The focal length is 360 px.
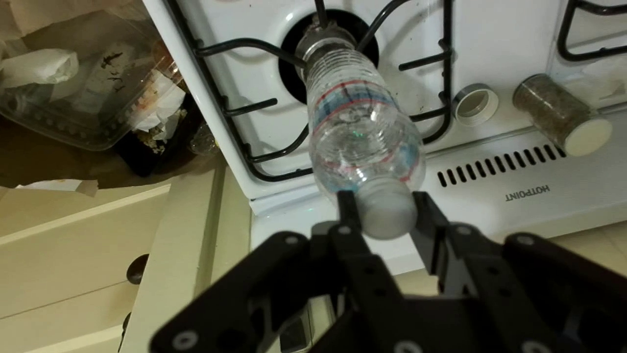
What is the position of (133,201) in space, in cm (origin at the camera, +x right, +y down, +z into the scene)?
(-46.7, 6.2, 92.3)

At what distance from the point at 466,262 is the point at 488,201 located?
12.46 inches

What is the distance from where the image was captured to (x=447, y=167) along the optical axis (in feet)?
1.34

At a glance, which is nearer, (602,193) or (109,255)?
(602,193)

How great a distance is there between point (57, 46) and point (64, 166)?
0.541ft

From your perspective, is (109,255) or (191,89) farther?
(109,255)

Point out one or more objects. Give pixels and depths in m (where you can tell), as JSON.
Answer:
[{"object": "ring", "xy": [475, 104]}, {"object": "spice jar", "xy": [561, 115], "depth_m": 0.328}]

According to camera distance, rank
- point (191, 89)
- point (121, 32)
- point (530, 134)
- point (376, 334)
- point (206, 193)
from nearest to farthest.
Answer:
point (376, 334)
point (191, 89)
point (530, 134)
point (121, 32)
point (206, 193)

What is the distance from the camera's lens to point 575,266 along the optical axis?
0.10 meters

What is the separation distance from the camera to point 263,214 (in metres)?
0.44

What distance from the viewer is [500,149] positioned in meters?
0.41

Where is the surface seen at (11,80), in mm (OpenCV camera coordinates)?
(-354, -113, 419)

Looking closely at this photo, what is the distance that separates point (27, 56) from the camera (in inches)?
16.12

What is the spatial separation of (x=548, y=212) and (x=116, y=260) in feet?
2.58

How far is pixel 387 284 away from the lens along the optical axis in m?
0.09

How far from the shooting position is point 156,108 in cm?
54.3

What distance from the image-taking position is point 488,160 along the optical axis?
40.5 centimetres

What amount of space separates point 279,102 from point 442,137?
0.19 meters
